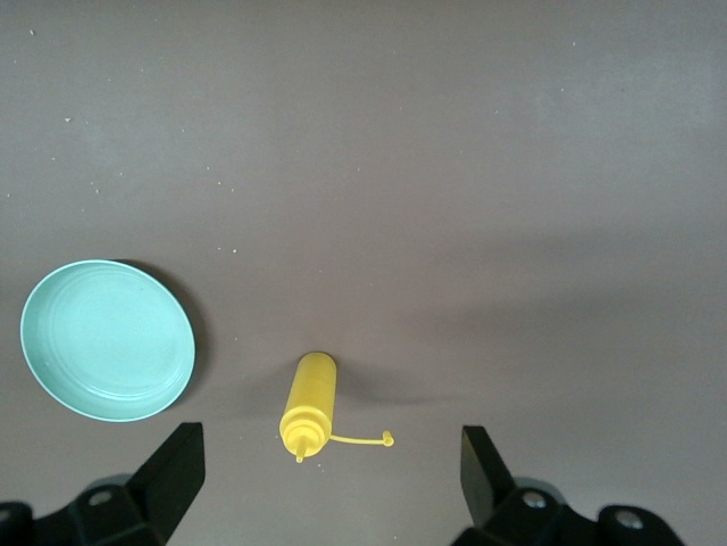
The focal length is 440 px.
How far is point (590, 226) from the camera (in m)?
0.501
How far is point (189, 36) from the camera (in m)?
0.453
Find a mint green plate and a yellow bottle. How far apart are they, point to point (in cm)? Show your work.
Mint green plate: at (107, 338), depth ~ 52.3 cm
Yellow bottle: at (307, 423), depth ~ 37.1 cm
Difference in the image plane ~ 26.5 cm
Depth difference = 52.3 - 37.1 = 15.2 cm
Total distance = sqrt(difference in the image plane**2 + depth difference**2) = sqrt(26.5**2 + 15.2**2) = 30.5 cm
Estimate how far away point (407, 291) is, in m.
0.514
